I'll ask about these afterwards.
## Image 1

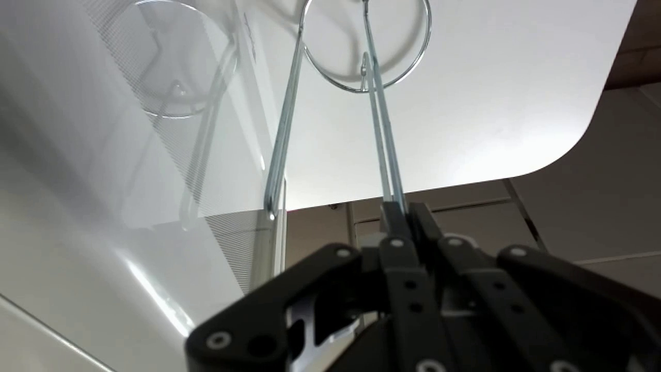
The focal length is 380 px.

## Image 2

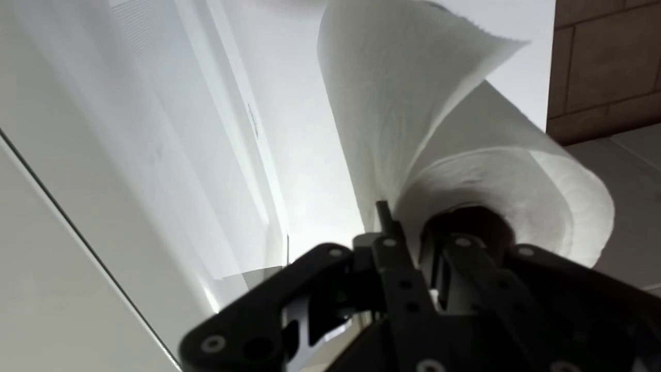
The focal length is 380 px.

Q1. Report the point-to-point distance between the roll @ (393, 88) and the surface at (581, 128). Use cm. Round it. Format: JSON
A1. {"result_cm": 143}

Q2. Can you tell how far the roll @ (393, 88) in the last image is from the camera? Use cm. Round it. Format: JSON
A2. {"result_cm": 17}

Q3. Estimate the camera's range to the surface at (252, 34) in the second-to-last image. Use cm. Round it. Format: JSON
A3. {"result_cm": 36}

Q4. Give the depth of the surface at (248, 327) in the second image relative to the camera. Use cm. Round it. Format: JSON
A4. {"result_cm": 9}

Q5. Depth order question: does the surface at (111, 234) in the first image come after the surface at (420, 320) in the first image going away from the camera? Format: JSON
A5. {"result": true}

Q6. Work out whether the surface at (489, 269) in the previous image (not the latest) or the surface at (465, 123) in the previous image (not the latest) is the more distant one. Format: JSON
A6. {"result": "surface at (465, 123) in the previous image (not the latest)"}

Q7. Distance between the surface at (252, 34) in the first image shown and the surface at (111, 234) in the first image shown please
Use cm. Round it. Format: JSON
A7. {"result_cm": 29}

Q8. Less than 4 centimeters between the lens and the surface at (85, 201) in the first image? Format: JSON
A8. {"result": false}

